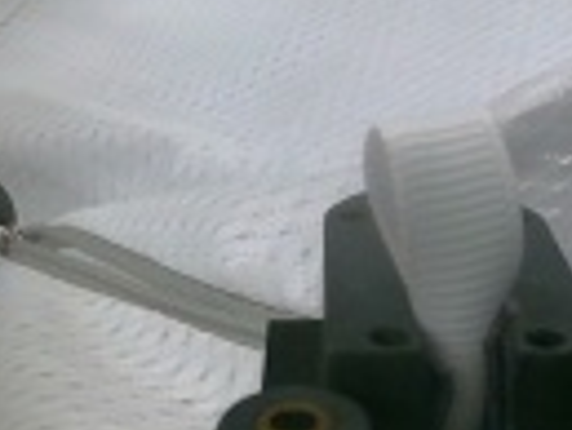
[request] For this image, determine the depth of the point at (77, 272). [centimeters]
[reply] about 24.6 cm
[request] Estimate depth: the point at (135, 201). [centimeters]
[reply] about 28.2 cm
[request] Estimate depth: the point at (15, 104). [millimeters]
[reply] about 358 mm
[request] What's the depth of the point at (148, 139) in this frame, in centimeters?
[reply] about 30.9 cm
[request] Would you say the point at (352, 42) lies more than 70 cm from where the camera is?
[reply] no
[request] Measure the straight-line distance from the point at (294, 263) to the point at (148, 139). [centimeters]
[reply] about 9.6 cm
